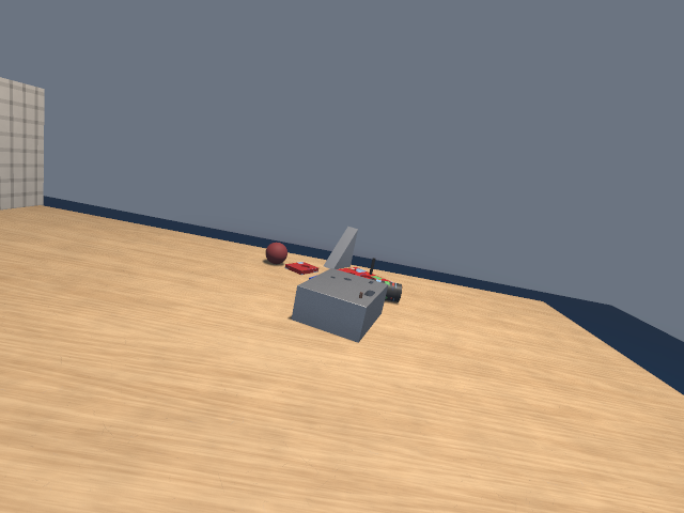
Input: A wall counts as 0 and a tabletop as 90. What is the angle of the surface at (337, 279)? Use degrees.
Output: 90°
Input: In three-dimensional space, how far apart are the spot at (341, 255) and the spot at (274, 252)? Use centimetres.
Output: 23.1 centimeters
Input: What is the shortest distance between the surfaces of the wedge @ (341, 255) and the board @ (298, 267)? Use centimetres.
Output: 6.8 centimeters
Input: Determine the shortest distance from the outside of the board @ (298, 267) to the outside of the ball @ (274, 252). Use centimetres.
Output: 1.6 centimeters
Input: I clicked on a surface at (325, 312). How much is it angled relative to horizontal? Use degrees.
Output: 90°
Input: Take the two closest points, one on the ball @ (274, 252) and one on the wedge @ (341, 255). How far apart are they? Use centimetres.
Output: 13.5 centimeters
